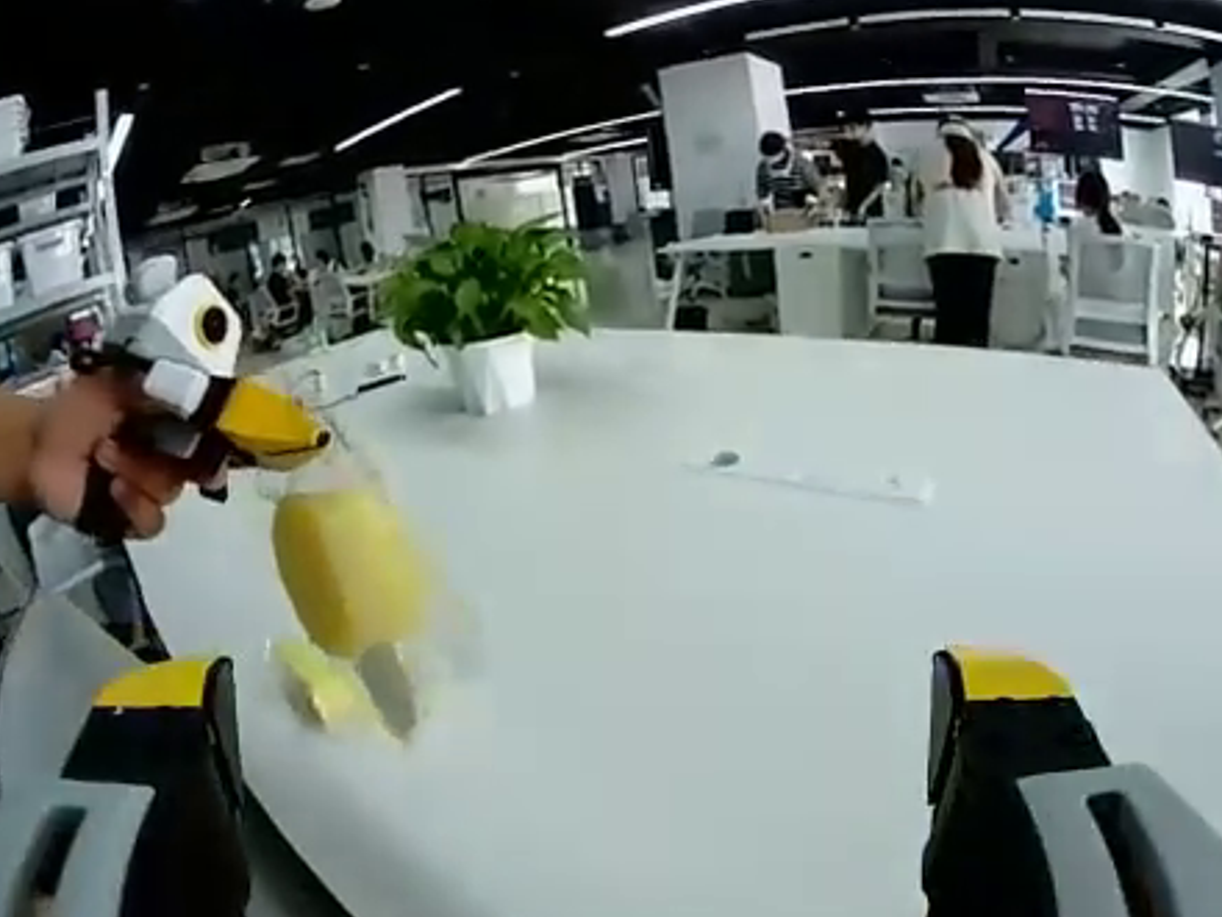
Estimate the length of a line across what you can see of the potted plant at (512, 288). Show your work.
Real size: about 28.3 cm
Endpoints: (439, 359), (563, 240)
Size in the image = sqrt((563 - 439)^2 + (359 - 240)^2) = 172 px
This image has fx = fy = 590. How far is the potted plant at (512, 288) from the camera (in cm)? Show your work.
Depth = focal length * real size / size in the image = 590 * 28.3 / 172 = 97.1 cm
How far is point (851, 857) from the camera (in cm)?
21.4
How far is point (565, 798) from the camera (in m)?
0.29
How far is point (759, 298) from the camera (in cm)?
402.4
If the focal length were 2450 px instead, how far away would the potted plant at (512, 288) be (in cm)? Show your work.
Depth = focal length * real size / size in the image = 2450 * 28.3 / 172 = 403.1 cm
